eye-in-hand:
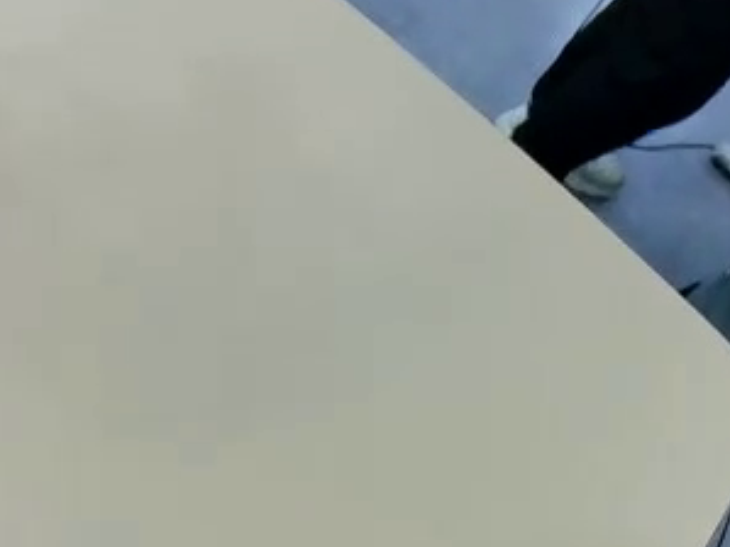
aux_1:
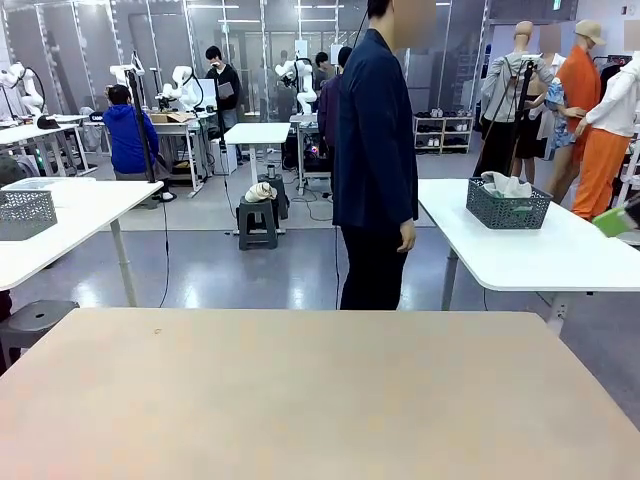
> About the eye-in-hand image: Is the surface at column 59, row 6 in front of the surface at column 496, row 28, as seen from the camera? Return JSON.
{"result": true}
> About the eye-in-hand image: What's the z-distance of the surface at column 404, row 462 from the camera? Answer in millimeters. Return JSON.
{"result_mm": 625}
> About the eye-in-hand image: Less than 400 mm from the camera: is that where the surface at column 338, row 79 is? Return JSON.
{"result": false}
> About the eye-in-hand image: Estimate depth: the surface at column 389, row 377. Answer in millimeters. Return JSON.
{"result_mm": 650}
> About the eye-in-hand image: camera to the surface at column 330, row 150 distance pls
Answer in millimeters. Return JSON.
{"result_mm": 723}
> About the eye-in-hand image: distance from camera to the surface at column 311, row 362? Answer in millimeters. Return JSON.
{"result_mm": 639}
